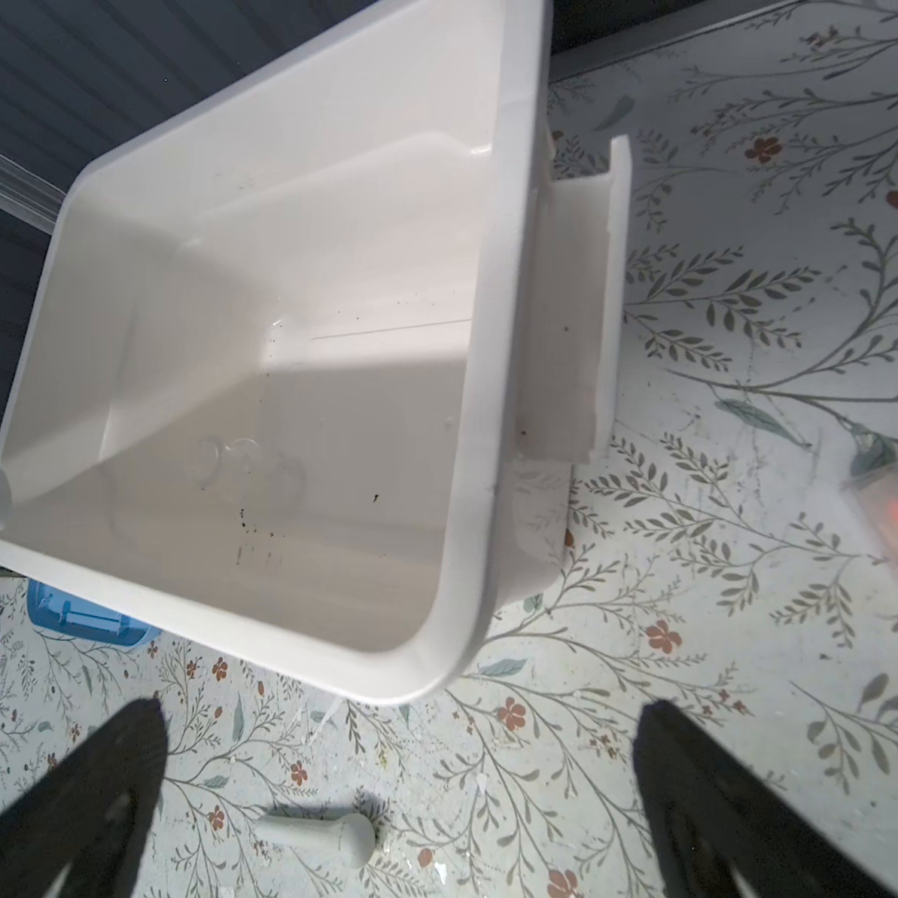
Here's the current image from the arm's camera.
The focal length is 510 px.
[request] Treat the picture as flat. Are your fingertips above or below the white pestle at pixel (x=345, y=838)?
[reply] above
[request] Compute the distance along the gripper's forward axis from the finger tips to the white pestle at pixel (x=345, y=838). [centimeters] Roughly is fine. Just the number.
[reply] 10
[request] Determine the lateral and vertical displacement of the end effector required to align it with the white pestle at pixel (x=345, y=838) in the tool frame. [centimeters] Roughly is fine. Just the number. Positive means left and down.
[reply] [3, 24]
